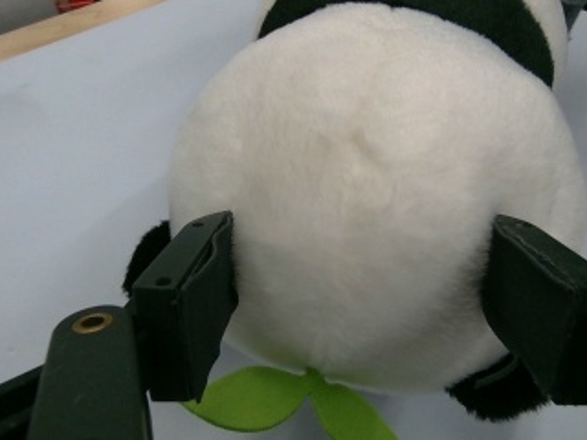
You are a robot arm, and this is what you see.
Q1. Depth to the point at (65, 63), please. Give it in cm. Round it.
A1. 29 centimetres.

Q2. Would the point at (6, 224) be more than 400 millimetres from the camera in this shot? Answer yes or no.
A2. No.

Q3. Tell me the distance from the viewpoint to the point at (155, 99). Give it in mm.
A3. 264 millimetres.

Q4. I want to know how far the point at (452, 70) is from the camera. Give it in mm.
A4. 107 millimetres.

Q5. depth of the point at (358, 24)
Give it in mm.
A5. 116 millimetres.

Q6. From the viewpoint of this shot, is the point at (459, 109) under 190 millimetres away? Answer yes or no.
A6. Yes.

